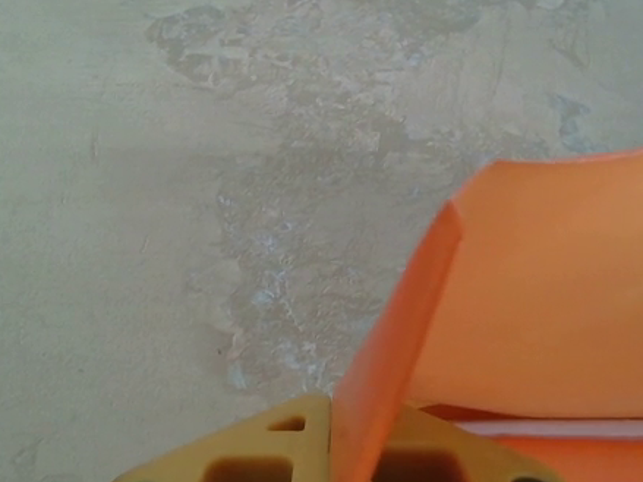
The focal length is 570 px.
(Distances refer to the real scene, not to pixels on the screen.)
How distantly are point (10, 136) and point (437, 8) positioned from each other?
0.31 meters

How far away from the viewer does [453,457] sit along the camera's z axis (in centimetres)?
7.1

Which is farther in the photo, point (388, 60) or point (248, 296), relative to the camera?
point (388, 60)

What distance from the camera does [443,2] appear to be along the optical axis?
1.428ft

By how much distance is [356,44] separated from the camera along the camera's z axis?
0.39 metres

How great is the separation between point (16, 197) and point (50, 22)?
133mm

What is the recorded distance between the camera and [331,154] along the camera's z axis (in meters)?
0.33

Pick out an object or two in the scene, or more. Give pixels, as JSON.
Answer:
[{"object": "paper", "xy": [596, 284]}]

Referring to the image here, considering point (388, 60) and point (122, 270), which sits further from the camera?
point (388, 60)

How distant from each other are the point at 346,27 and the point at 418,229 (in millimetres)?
171

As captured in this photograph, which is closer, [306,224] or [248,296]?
[248,296]

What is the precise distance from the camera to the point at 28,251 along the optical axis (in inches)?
10.29

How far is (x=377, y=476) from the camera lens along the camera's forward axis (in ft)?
0.24

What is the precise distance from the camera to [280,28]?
0.38 meters

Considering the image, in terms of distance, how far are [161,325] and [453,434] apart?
0.20 m

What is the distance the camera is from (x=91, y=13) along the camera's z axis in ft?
1.16

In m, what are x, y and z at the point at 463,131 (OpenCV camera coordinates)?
(0.090, -0.070, 0.359)

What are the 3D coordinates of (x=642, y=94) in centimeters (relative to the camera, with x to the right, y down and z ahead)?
(24.1, -11.0, 41.8)
